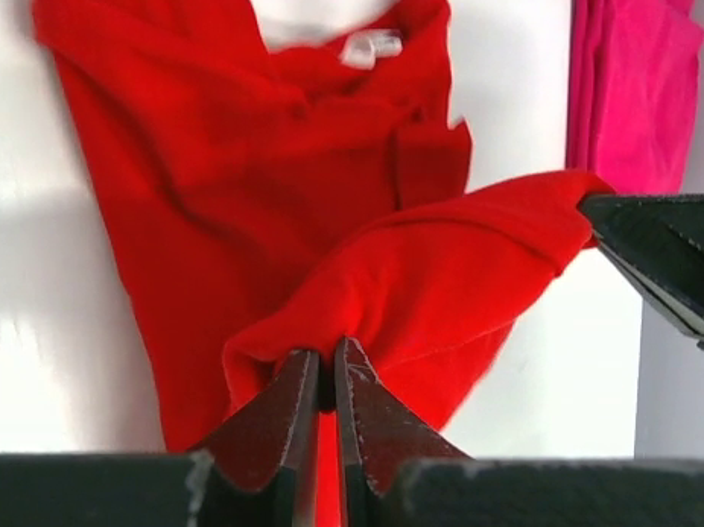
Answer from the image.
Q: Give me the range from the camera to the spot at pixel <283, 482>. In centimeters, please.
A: Roughly 7 centimeters.
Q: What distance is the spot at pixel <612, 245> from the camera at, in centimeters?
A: Roughly 26 centimeters.
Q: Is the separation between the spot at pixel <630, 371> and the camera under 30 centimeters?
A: No.
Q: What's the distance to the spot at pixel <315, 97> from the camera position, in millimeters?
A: Roughly 291 millimeters.
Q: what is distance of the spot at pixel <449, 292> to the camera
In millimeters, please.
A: Roughly 183 millimeters.
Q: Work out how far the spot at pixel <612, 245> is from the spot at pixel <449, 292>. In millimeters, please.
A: Roughly 114 millimeters.
